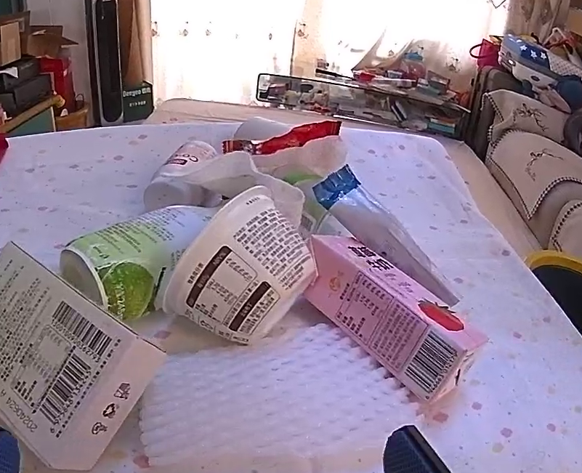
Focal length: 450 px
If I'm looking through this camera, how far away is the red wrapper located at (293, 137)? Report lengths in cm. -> around 36.8 cm
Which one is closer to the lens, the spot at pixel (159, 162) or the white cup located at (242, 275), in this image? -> the white cup located at (242, 275)
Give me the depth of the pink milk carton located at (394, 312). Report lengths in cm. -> around 23.8 cm
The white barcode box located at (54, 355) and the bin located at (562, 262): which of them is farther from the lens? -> the bin
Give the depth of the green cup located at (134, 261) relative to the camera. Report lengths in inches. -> around 9.2 in
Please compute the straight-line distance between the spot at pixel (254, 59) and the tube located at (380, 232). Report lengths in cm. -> around 272.9 cm
